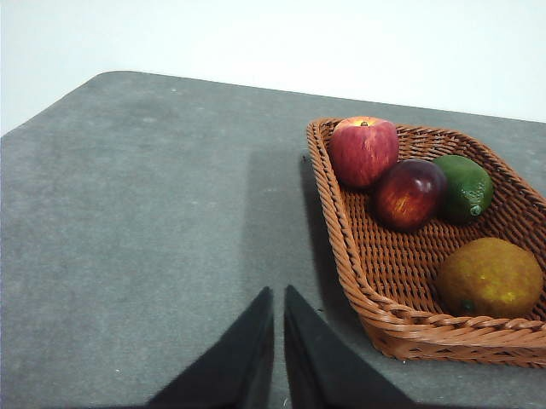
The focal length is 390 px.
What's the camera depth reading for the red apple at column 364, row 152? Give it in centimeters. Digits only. 37.0
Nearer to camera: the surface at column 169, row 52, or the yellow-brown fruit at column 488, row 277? yellow-brown fruit at column 488, row 277
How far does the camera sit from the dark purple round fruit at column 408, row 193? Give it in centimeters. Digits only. 32.8
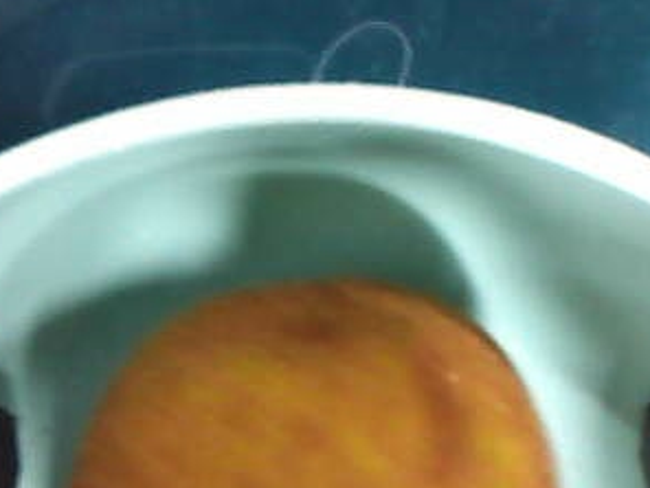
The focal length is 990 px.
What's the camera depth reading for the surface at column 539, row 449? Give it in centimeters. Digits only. 11.4
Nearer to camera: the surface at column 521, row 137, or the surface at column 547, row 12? surface at column 521, row 137
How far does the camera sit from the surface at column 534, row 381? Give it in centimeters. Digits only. 13.8
